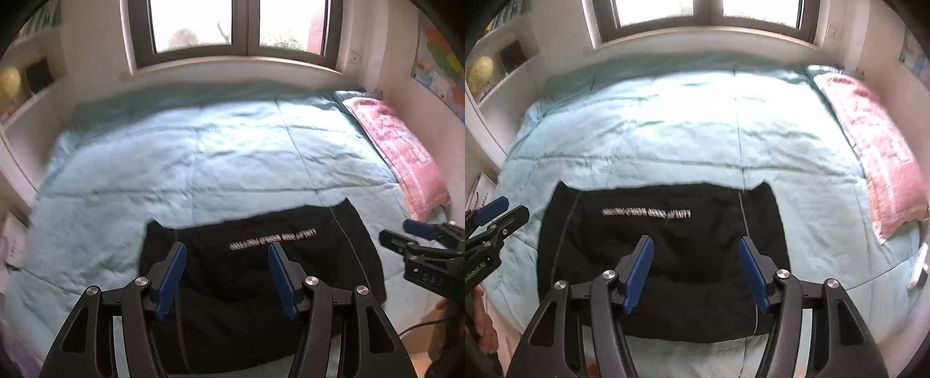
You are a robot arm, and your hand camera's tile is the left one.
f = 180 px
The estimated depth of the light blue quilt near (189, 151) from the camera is 57.8 centimetres.
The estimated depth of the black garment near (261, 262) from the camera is 35.2 centimetres.
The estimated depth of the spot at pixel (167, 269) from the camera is 8.6 centimetres.
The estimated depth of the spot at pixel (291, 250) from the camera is 35.9 centimetres.
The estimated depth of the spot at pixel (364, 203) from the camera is 45.7 centimetres.
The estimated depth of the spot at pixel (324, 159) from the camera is 57.4 centimetres.
